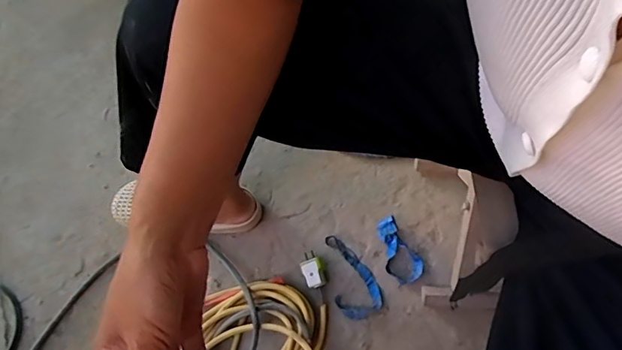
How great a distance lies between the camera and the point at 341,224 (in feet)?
2.685

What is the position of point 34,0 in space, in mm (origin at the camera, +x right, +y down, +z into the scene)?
(-584, -368, 983)

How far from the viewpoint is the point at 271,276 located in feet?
2.580

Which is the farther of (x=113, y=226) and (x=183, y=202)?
(x=113, y=226)

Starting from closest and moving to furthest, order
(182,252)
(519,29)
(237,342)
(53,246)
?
1. (519,29)
2. (182,252)
3. (237,342)
4. (53,246)

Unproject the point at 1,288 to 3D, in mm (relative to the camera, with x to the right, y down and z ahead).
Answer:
(-517, 190, 778)

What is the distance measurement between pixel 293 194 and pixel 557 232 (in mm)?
507

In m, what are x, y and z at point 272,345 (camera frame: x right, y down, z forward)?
(-0.061, 0.270, 0.739)

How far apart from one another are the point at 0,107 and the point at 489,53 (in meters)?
0.926

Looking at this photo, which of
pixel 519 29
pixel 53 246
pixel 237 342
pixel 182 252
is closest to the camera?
pixel 519 29

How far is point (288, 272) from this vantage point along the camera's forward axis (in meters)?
0.778

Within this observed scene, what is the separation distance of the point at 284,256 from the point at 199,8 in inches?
21.36

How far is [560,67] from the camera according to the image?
22.9cm

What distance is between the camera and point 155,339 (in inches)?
11.24

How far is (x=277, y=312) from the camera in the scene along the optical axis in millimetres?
728

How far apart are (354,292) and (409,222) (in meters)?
0.157

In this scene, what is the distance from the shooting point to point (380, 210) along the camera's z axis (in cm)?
82.7

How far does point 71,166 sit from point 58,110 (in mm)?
119

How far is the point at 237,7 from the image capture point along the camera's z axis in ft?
1.051

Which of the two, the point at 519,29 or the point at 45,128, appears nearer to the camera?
the point at 519,29

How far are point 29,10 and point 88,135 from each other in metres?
0.329

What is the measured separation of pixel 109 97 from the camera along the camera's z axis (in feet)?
2.966
